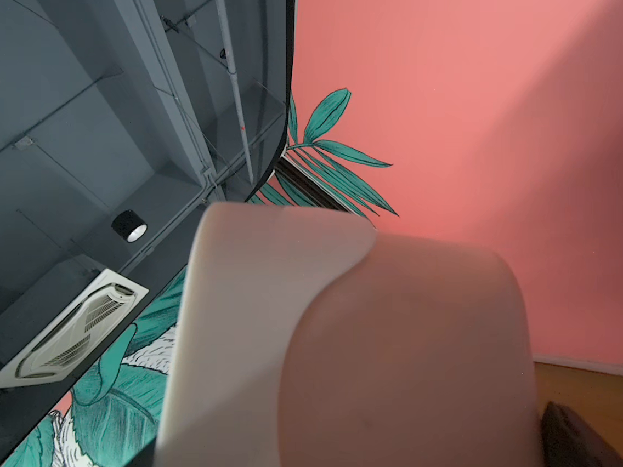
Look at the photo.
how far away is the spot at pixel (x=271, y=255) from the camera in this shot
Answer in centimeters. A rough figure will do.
About 9 cm from the camera.

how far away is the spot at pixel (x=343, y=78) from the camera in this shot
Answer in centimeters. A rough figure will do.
About 56 cm from the camera.

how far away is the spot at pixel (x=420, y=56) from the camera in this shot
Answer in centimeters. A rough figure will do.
About 42 cm from the camera.

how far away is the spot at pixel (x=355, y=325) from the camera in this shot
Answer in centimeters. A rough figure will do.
About 9 cm from the camera.

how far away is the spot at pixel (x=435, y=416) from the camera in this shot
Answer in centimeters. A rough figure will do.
About 8 cm from the camera.

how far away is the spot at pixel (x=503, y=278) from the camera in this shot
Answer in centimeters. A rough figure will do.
About 9 cm from the camera.

